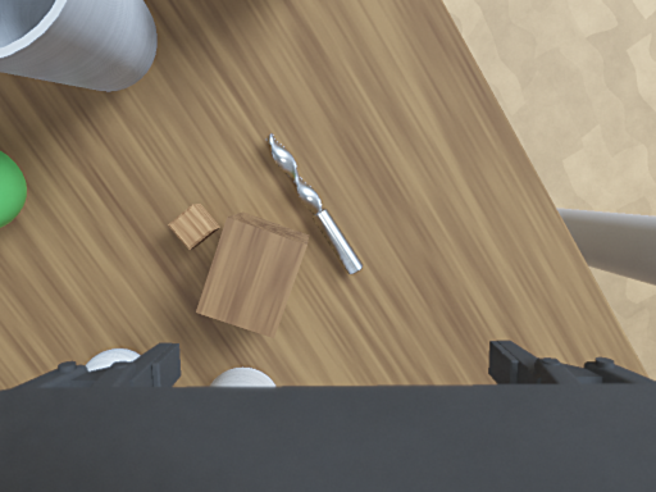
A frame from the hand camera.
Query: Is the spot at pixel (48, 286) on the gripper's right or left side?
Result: left
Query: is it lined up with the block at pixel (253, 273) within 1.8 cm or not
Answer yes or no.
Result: no
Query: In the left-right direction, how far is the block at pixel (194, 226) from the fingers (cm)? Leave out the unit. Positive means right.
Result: -8
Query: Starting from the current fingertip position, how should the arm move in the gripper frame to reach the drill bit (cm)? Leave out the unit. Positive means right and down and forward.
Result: -1, -5, 12
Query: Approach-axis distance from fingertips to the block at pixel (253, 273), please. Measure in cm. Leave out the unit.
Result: 8
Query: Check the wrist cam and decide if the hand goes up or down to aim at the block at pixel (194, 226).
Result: up
